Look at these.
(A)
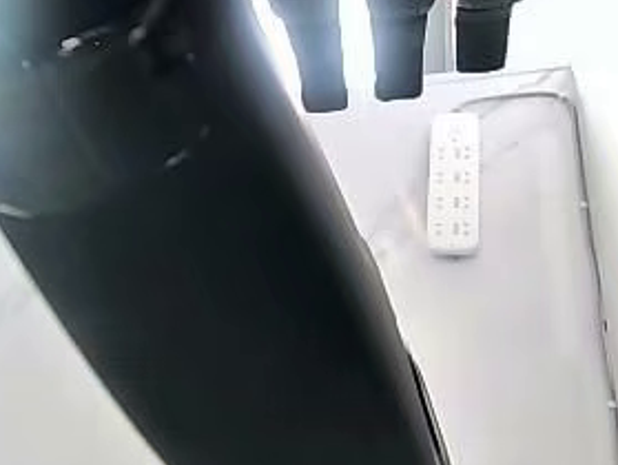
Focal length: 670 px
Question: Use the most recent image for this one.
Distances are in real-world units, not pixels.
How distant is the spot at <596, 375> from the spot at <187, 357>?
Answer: Close to 72.0 centimeters.

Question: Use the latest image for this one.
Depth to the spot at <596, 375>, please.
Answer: 70.1 centimeters.

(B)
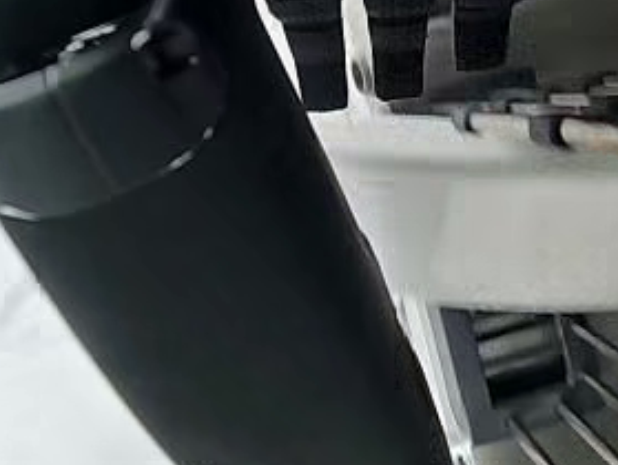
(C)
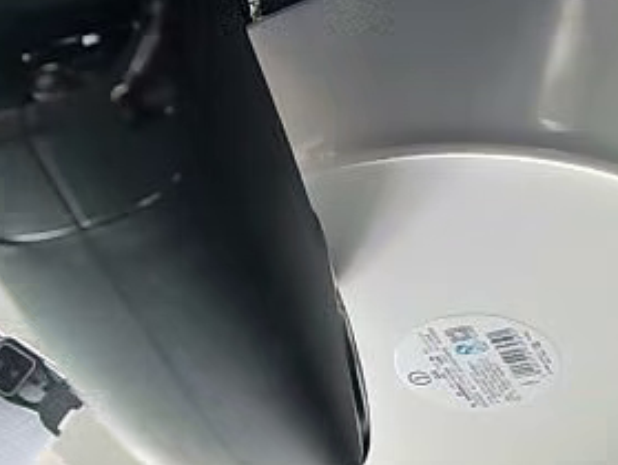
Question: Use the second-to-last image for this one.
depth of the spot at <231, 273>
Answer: The depth is 6.4 centimeters.

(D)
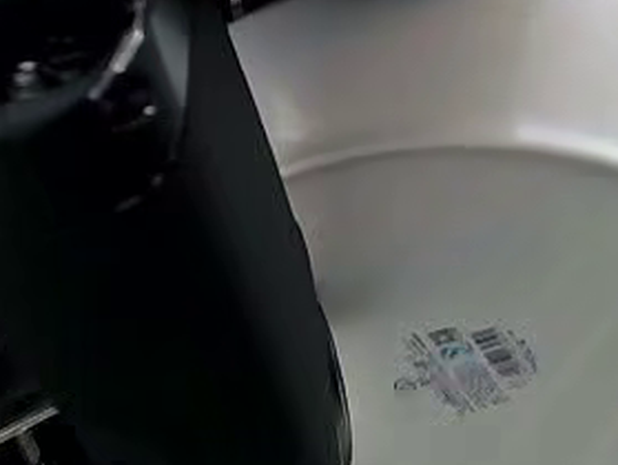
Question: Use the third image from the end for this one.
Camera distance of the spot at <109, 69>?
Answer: I'd estimate 5.4 centimeters.

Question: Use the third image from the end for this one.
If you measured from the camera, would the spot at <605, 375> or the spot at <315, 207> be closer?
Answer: the spot at <315, 207>

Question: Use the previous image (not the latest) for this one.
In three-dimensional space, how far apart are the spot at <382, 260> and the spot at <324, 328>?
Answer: Around 5.0 centimeters.

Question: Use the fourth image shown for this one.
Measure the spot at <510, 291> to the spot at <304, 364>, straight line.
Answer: Roughly 5.4 centimeters.

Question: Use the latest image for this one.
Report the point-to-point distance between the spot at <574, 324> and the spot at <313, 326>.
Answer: Around 6.7 centimeters.

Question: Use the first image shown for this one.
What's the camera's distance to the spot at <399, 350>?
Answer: Roughly 7.2 centimeters.

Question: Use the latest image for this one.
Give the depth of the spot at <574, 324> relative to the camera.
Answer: Its depth is about 12.9 centimeters.

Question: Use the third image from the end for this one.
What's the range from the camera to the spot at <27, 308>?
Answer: About 48.0 centimeters.

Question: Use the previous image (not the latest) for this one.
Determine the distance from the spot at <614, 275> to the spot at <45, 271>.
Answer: Estimated: 10.2 centimeters.

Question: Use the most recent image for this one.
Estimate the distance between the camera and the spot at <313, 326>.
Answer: 8.5 centimeters from the camera.

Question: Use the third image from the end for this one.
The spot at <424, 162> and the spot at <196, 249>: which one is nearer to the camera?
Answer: It's the spot at <196, 249>.

